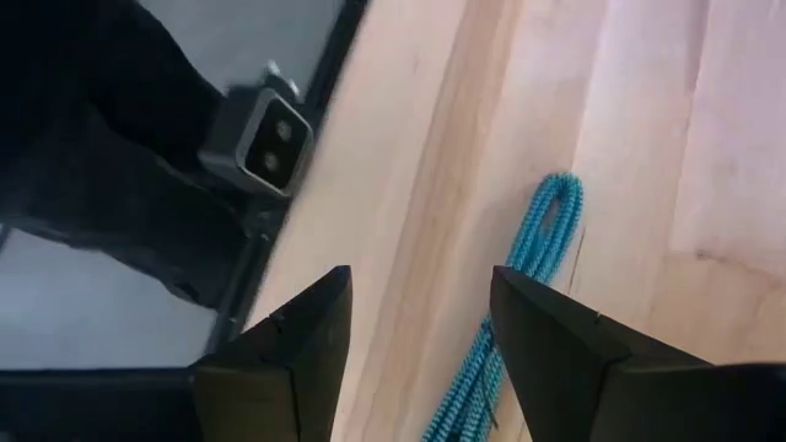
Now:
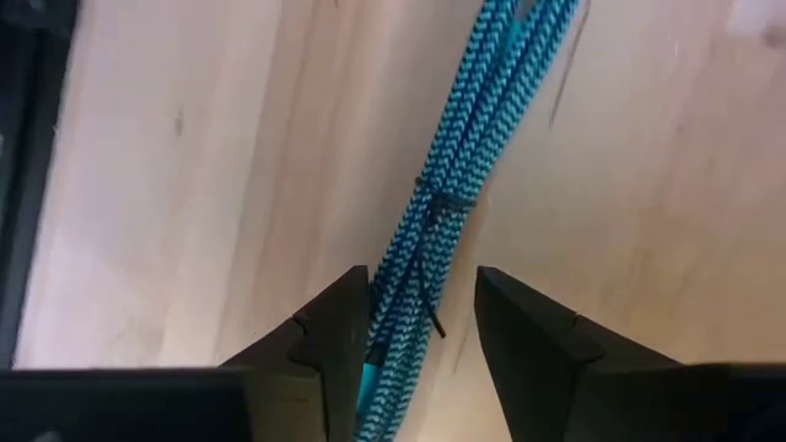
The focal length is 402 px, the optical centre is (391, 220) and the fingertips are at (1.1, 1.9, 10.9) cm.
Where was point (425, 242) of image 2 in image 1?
[486, 364]
